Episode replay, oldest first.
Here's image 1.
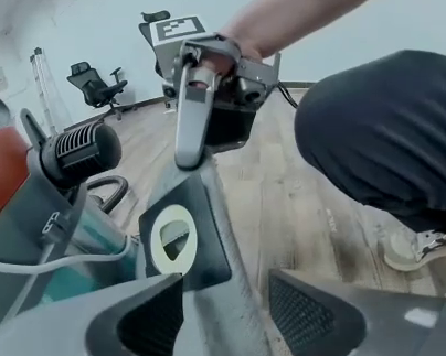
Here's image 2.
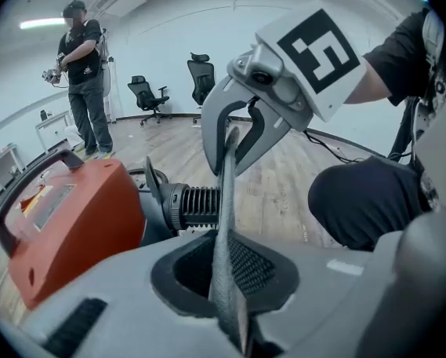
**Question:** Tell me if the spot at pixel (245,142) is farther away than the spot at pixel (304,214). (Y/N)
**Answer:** N

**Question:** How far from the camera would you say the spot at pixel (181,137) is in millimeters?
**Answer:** Maybe 1256 mm.

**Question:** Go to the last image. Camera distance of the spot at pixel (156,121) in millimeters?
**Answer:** 1947 mm.

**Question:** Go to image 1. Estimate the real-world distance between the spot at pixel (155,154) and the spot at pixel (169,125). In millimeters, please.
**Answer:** Estimated: 450 mm.

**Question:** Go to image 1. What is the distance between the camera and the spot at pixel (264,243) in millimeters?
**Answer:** Looks like 393 mm.

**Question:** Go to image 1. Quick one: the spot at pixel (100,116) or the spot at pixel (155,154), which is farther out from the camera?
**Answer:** The spot at pixel (100,116).

